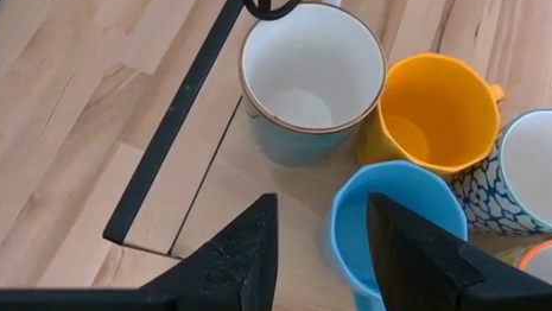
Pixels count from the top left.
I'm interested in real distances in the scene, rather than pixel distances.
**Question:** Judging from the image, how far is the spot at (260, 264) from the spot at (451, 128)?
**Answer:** About 28.2 centimetres, straight-line.

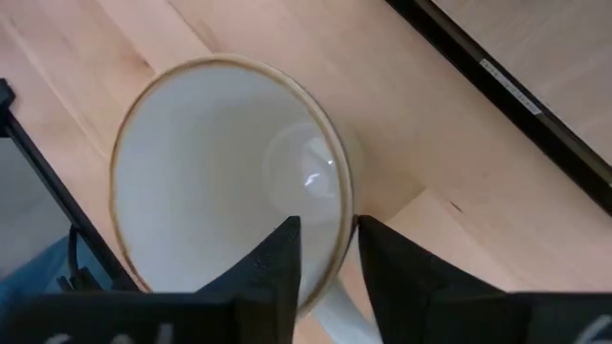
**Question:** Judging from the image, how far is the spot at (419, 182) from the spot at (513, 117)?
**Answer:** About 6.2 centimetres, straight-line.

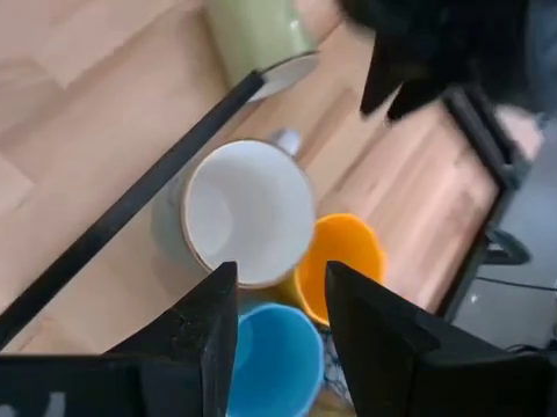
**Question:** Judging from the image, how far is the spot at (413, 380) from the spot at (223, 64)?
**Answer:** About 40.9 centimetres, straight-line.

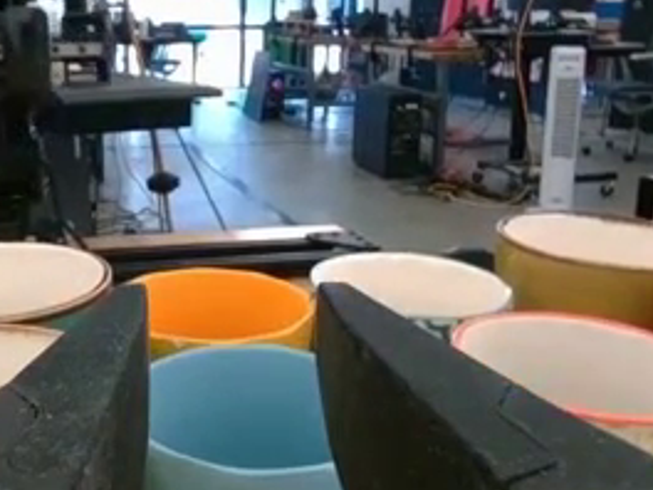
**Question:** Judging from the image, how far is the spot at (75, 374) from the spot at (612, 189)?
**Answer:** About 523.1 centimetres, straight-line.

